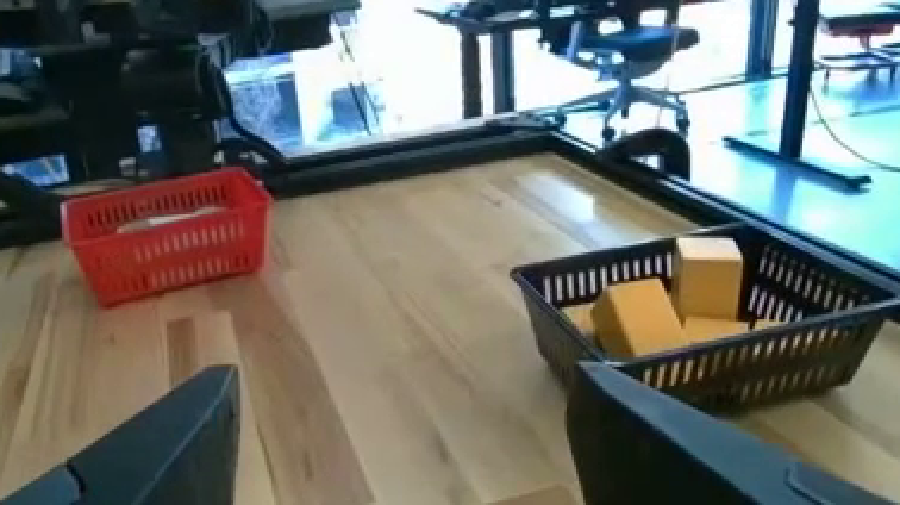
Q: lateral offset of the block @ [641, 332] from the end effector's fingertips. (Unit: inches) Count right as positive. 5.3
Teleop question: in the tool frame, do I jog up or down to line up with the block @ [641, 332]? down
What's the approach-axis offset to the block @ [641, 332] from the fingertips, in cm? 24.6
